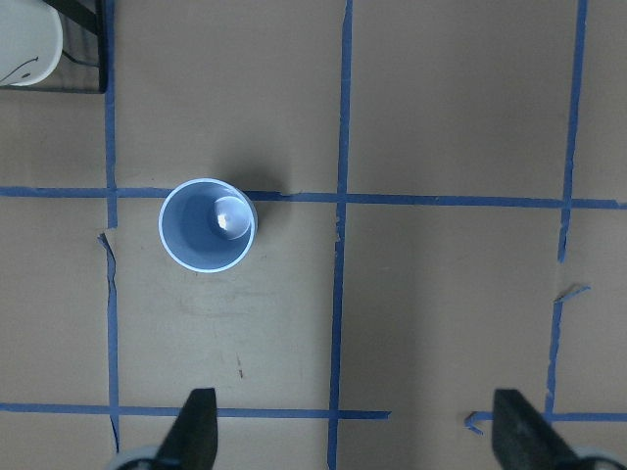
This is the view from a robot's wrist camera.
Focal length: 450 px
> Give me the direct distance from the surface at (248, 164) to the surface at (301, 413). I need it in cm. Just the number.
27.6
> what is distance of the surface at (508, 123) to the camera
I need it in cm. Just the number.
47.2
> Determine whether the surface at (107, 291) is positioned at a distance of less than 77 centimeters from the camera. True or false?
True
